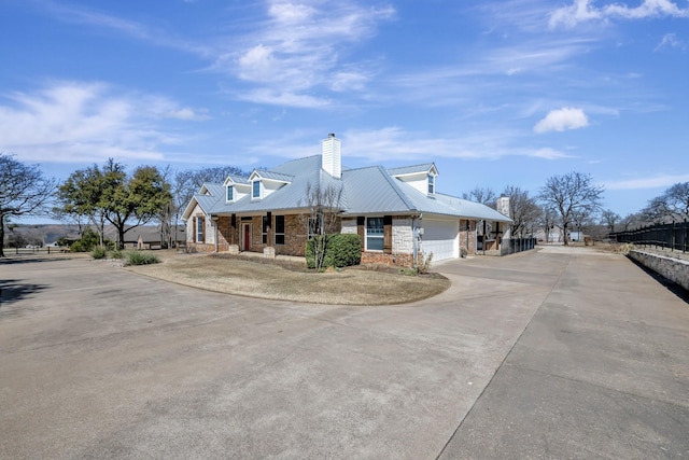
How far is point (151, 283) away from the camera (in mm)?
12070

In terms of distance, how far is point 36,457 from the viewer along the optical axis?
2.75 metres

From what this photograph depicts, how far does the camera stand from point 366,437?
3.07 meters

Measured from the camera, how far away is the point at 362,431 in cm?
317

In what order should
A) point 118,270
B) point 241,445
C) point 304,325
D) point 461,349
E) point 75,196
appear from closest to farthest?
point 241,445 → point 461,349 → point 304,325 → point 118,270 → point 75,196

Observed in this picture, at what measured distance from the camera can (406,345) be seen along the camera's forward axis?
220 inches

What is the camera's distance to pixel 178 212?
44250mm

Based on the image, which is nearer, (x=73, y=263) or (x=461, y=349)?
(x=461, y=349)

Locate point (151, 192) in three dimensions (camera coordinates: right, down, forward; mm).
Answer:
(-18455, -3598, 31547)

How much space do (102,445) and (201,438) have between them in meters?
0.84

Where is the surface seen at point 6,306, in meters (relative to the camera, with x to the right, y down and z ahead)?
(-8.64, 1.96, 8.45)

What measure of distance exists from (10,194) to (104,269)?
16210 millimetres

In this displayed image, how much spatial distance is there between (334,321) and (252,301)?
3.06 metres

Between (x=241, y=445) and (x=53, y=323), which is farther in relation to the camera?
(x=53, y=323)

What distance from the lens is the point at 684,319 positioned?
717cm

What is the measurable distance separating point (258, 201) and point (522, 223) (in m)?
43.5

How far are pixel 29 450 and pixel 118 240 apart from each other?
38.3m

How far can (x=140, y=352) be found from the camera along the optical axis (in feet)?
17.1

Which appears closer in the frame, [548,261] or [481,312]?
[481,312]

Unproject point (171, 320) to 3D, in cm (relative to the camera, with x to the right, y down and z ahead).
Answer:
(-372, 195, 712)

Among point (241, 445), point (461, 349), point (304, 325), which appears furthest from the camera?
point (304, 325)

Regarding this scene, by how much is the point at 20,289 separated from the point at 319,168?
50.2 ft

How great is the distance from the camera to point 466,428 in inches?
128
